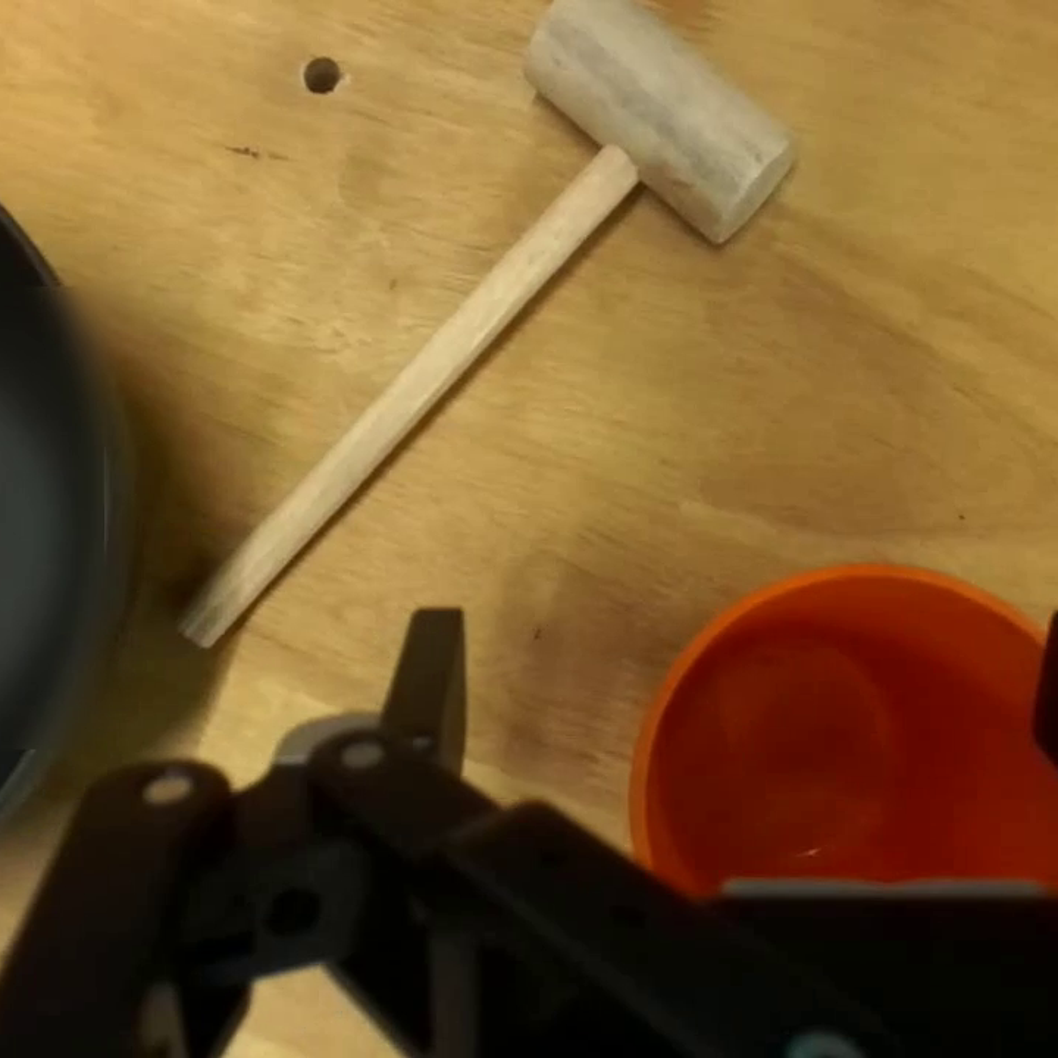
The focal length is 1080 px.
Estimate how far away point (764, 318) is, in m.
0.264
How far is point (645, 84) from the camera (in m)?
0.241
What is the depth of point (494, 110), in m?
0.271
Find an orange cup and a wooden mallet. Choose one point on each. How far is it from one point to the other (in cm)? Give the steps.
Orange cup: pixel (838, 758), depth ≈ 24.9 cm
Wooden mallet: pixel (694, 141), depth ≈ 24.0 cm
Difference in the image plane ≈ 14.3 cm
Depth difference = 24.9 - 24.0 = 0.9 cm
Distance = √(difference in the image plane² + depth difference²) = √(14.3² + 0.9²) = 14.3 cm
